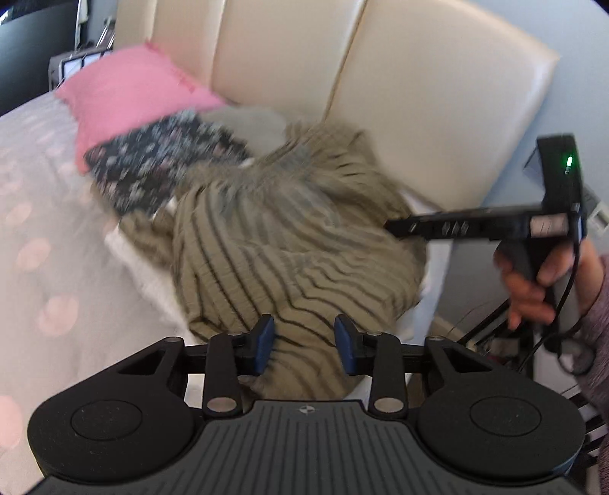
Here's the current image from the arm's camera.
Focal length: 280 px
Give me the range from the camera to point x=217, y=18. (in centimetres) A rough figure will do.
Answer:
66 centimetres.
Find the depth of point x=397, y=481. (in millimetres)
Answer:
39 millimetres.
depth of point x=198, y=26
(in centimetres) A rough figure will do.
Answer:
71 centimetres.
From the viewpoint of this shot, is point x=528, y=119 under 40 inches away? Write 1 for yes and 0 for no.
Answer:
1
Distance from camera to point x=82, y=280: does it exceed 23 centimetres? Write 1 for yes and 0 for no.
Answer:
1
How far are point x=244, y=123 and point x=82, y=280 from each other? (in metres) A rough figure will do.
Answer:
0.44 metres.
